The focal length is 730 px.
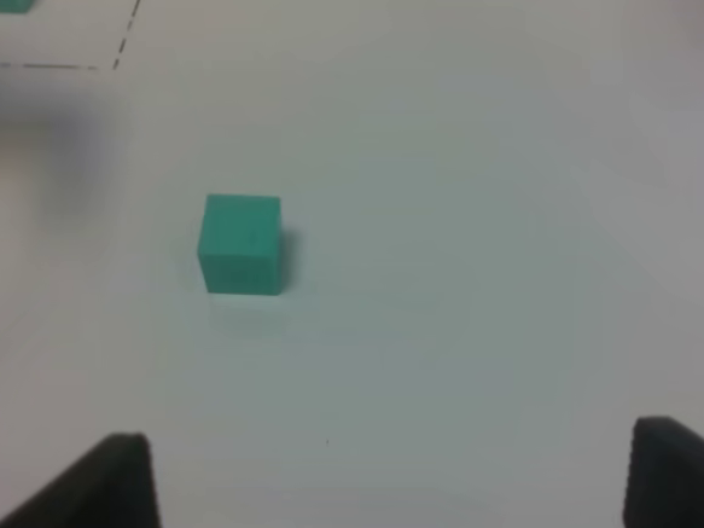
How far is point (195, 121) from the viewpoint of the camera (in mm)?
483

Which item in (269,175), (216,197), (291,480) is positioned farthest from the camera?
(269,175)

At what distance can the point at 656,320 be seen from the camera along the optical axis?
1.328ft

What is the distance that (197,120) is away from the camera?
48.3 cm

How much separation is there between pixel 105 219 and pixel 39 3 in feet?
0.715

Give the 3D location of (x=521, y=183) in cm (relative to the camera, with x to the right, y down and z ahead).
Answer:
(10.6, -5.1, 46.2)

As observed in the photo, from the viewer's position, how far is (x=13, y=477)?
1.116ft

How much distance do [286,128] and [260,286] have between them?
0.431ft

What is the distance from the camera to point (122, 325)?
39.0cm

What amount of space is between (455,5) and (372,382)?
0.330 metres

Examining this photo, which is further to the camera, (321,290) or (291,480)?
(321,290)

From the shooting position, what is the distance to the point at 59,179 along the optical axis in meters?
0.449

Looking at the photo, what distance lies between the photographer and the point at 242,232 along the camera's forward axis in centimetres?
38.1

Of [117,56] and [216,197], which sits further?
[117,56]

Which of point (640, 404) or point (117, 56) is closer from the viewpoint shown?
point (640, 404)

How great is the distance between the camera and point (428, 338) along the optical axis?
39.2cm

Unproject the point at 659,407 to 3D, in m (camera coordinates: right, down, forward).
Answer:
(0.156, 0.073, 0.373)

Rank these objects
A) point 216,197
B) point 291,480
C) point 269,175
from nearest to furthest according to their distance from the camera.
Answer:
1. point 291,480
2. point 216,197
3. point 269,175

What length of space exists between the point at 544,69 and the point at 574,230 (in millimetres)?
147

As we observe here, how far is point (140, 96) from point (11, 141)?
8.5cm

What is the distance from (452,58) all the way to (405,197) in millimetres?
139

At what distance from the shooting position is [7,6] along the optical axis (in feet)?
1.742

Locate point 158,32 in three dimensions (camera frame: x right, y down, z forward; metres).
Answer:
(-0.138, -0.166, 0.534)
